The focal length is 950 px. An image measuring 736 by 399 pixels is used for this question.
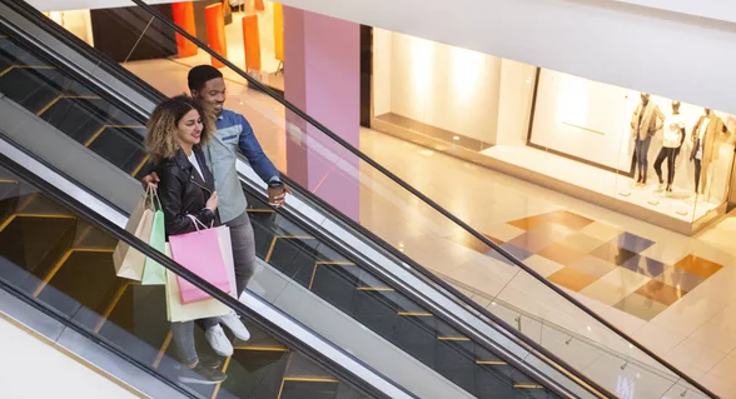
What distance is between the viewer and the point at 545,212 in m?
13.7

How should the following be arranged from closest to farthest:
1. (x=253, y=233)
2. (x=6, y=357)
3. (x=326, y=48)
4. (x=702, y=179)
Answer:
1. (x=6, y=357)
2. (x=253, y=233)
3. (x=326, y=48)
4. (x=702, y=179)

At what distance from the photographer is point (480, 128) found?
1570cm

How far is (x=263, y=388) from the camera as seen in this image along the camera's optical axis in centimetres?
504

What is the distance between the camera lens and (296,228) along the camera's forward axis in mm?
6882

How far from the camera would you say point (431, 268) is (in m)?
11.7

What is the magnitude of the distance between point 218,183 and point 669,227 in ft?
30.7

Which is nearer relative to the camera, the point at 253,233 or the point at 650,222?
the point at 253,233

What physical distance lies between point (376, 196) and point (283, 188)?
4.75 meters

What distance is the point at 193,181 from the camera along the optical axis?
497 cm

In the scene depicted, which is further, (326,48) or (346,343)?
(326,48)

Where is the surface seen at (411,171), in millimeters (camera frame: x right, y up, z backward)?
(675, 431, -14860)

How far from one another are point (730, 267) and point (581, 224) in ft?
6.90

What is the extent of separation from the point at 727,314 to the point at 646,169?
3.38 meters

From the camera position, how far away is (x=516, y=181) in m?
14.8

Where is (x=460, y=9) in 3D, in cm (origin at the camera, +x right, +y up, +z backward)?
(76, 156, -781)

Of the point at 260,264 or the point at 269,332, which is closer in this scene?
the point at 269,332

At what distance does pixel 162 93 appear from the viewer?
7.34 meters

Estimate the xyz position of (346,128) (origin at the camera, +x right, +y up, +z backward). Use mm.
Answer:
(-253, 823, -10968)

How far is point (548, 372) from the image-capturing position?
7.74 meters

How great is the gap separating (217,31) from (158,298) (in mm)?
14547

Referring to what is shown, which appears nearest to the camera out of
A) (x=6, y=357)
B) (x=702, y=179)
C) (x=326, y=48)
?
(x=6, y=357)

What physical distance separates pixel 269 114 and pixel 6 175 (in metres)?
5.08
